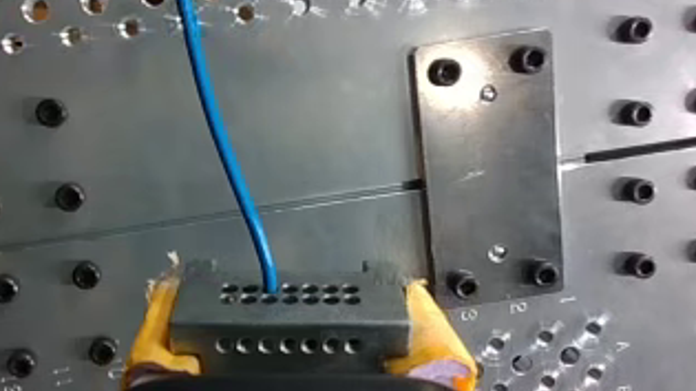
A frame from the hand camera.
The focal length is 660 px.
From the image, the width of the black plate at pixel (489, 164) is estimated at 5.1 cm.
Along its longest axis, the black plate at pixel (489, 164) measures 9.9 cm.
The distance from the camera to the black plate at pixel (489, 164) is 24.8 cm.
